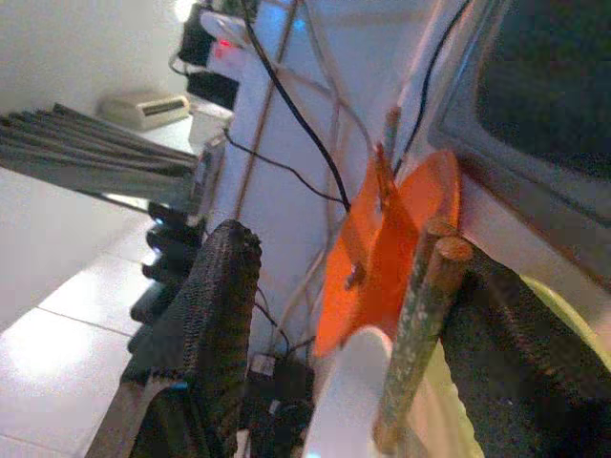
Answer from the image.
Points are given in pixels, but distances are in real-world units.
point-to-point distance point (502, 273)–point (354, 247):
34.9 cm
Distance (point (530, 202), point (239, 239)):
18.5 cm
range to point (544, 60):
35.0 cm
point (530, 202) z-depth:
21.0 cm
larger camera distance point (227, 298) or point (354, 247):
Point (354, 247)
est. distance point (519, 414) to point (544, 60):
38.8 cm
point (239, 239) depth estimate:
9.0 cm
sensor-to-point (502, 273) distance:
7.6 cm
